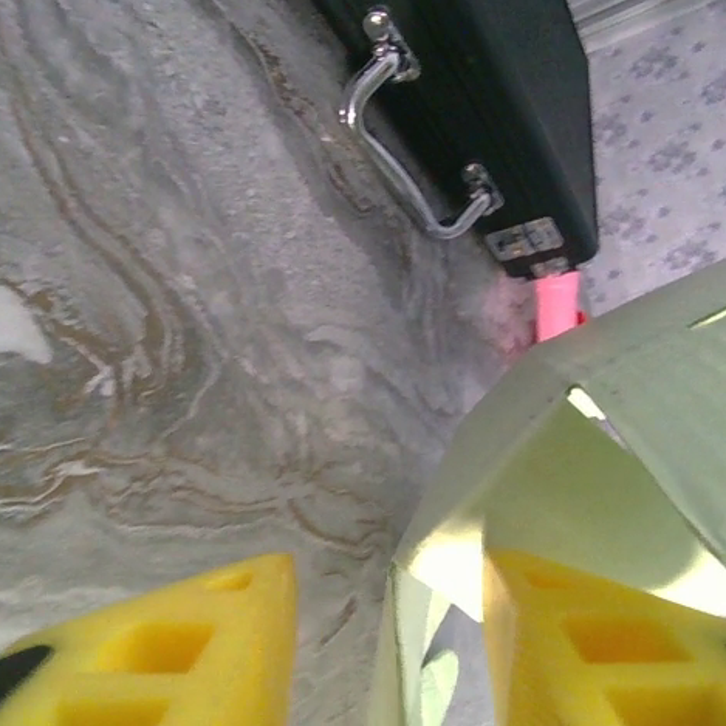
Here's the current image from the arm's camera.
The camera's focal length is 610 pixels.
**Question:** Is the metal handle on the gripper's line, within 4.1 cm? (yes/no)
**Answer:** no

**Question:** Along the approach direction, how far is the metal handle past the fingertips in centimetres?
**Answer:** 22.0 cm

